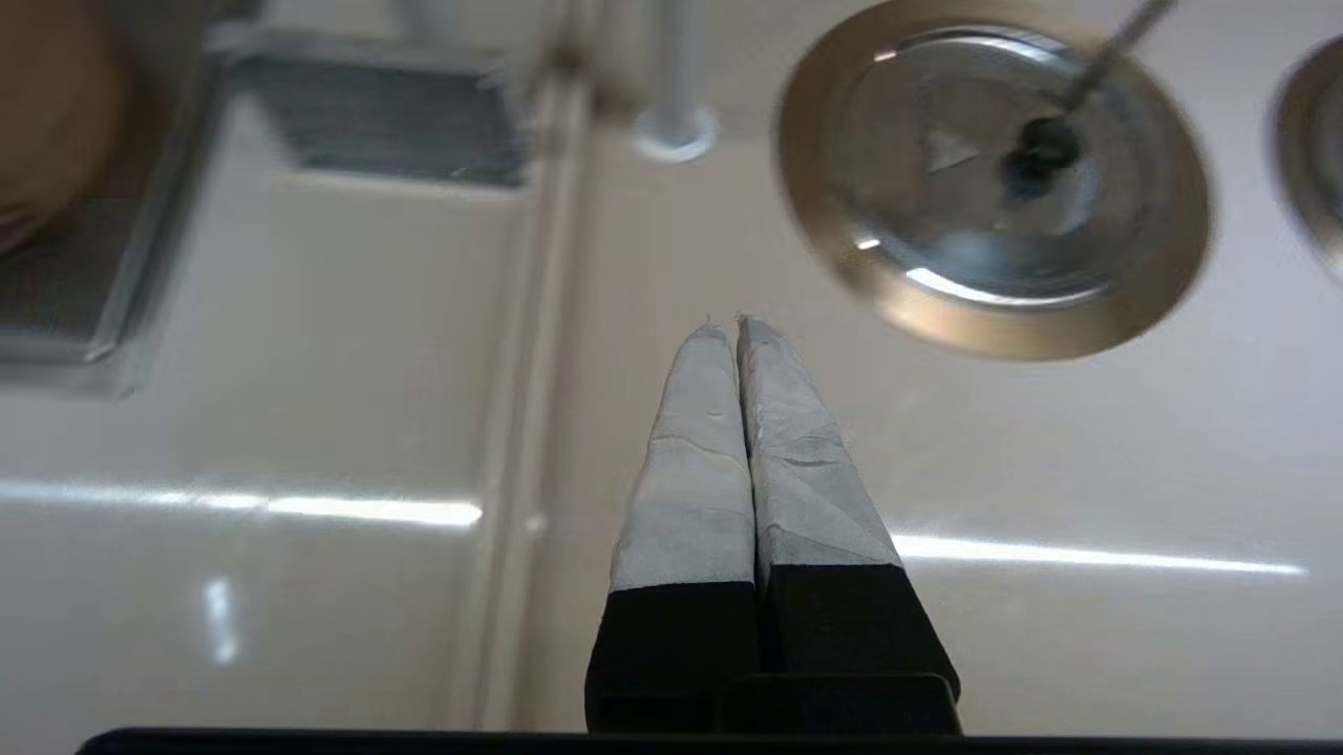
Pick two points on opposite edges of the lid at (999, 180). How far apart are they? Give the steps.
Physical span ≈ 31.7 cm
Endpoints: (780, 180), (1209, 180)
Apparent span = 1209 − 780 = 429 px
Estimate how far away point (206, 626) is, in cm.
34.8
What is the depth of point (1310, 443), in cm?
42.2
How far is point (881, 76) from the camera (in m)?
0.52
